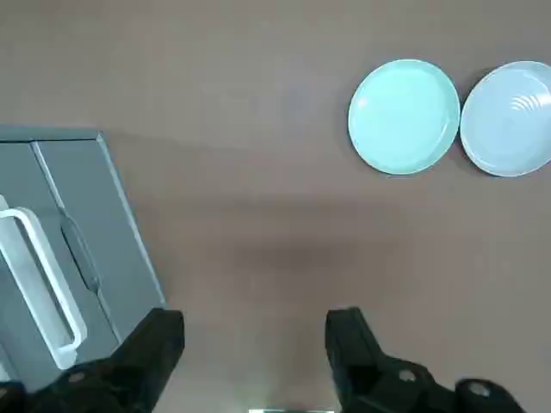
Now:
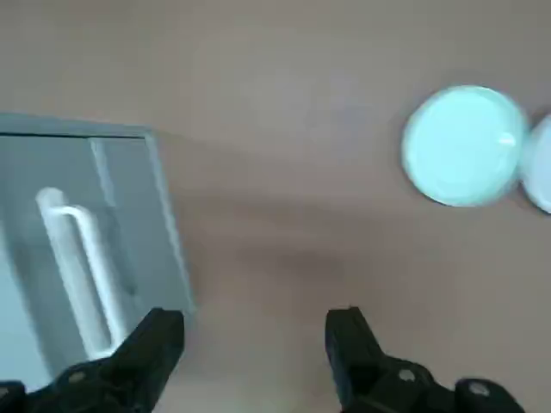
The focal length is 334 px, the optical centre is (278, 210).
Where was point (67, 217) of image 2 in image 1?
[13, 219]
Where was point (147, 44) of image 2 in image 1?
[86, 44]
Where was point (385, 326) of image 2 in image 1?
[351, 297]
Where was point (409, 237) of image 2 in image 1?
[364, 210]
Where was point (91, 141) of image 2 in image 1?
[35, 145]
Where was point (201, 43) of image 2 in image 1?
[141, 39]
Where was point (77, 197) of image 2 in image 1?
[22, 200]
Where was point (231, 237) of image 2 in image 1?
[193, 229]
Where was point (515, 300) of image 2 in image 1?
[468, 258]
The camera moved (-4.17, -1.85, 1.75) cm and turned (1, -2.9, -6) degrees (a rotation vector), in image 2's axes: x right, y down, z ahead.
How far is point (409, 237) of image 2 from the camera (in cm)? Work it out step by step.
Same point in image 1: (364, 210)
Lens distortion: small
Corrected for the turn = (364, 210) rotated by (-1, 2.9, 6) degrees = (381, 226)
Disparity in x = 381 - 409 = -28 px
Pixels from centre = 381 - 278 = 103 px
Depth = (focal length · move right - pixels from centre · move ahead) / disparity = (334 · (-4.17) - 103 · 1.75) / (-28) = (-1392.78 - 180.25) / (-28) = -1573.03 / (-28) = 56.2 cm
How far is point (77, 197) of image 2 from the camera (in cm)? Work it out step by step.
Same point in image 1: (22, 200)
Lens distortion: small
Corrected for the turn = (22, 200) rotated by (-1, 2.9, 6) degrees = (50, 181)
Disparity in x = 50 - 77 = -27 px
Pixels from centre = 50 - 278 = -228 px
Depth = (focal length · move right - pixels from centre · move ahead) / disparity = (334 · (-4.17) - (-228) · 1.75) / (-27) = (-1392.78 - (-399)) / (-27) = -993.78 / (-27) = 36.8 cm
